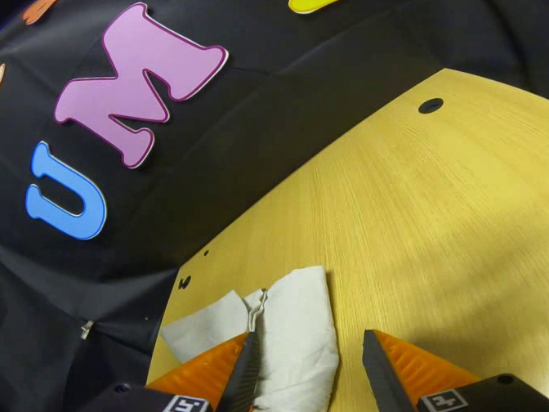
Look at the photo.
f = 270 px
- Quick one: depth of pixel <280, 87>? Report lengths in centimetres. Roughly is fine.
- Approx. 51cm.
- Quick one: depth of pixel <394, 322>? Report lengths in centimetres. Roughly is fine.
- Approx. 22cm.
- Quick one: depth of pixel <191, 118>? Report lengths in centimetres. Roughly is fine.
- Approx. 54cm.
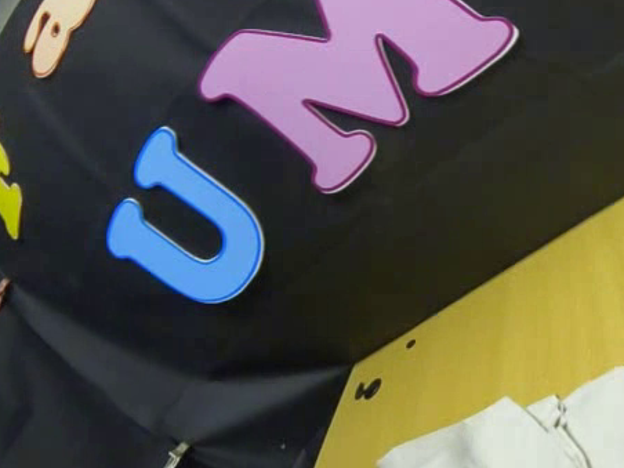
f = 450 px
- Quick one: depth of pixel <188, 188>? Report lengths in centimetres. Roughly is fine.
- Approx. 75cm.
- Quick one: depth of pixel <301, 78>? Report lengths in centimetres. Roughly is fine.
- Approx. 60cm.
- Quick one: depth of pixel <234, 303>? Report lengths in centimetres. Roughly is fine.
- Approx. 90cm.
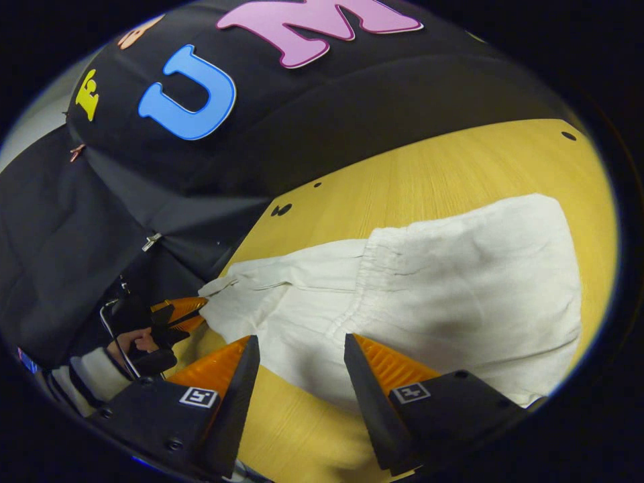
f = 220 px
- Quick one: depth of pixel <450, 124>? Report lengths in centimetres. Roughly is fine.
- Approx. 40cm.
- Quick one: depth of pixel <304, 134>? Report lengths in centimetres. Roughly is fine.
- Approx. 51cm.
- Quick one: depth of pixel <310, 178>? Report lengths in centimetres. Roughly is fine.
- Approx. 67cm.
